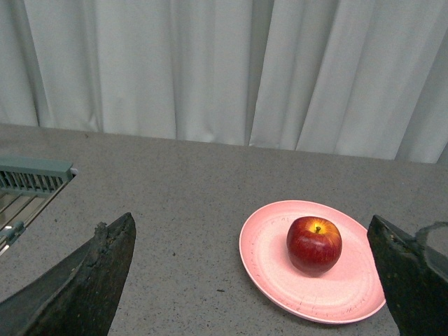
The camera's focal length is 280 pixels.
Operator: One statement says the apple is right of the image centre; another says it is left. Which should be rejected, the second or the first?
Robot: The second
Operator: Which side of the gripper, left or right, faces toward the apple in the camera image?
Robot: Right
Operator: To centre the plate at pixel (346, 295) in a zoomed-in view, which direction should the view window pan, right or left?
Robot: Right
